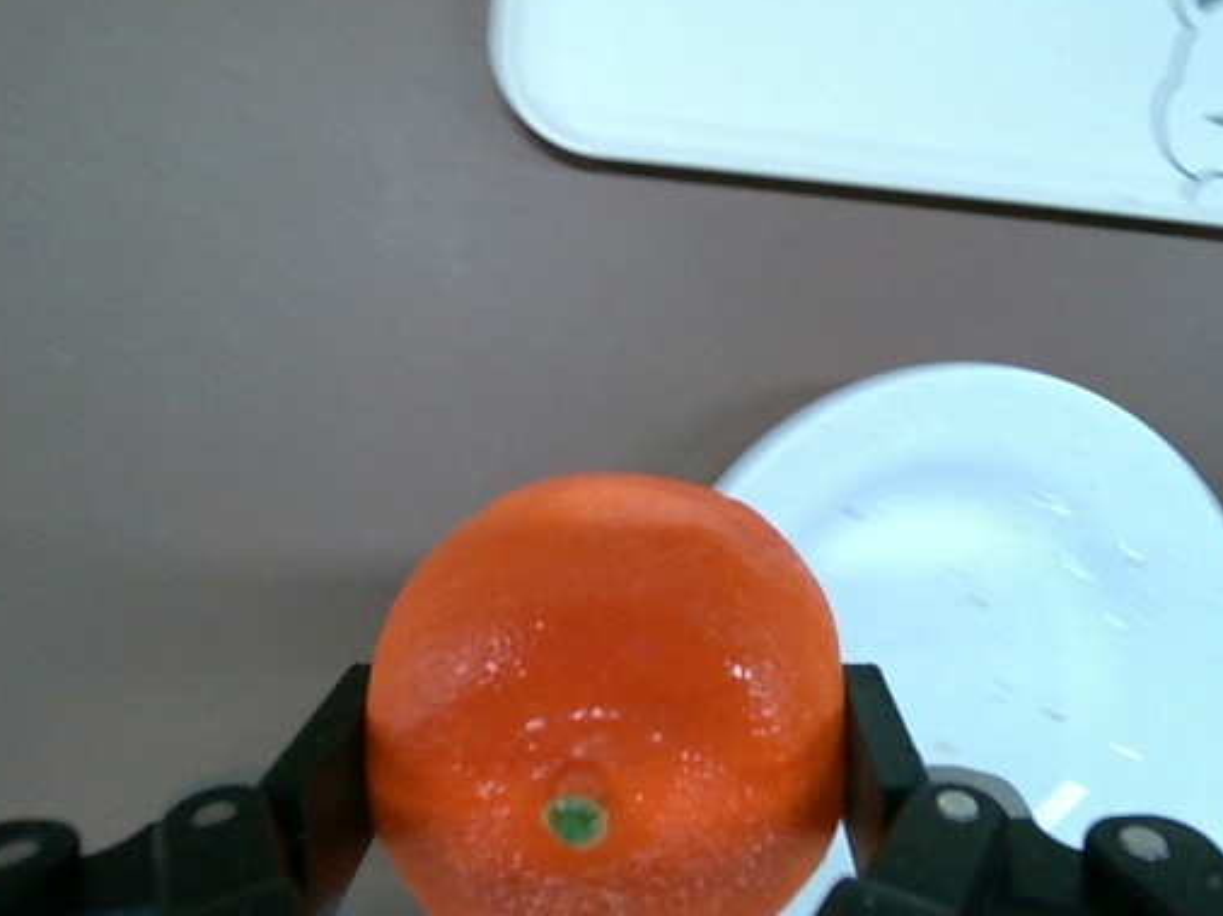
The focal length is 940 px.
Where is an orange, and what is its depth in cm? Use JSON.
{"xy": [603, 721], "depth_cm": 12.0}
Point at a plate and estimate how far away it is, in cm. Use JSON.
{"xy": [1042, 578], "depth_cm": 33.4}
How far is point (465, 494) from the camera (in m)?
0.302
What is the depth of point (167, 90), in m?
0.288
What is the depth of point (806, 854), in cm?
12.9
